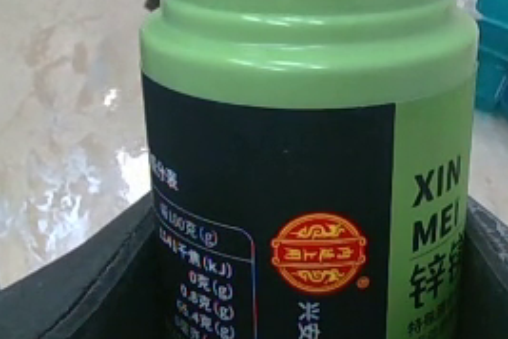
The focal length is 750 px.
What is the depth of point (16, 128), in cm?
39.0
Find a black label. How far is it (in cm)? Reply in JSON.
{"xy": [305, 221], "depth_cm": 9.6}
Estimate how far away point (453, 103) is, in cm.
10.0
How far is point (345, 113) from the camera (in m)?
0.092
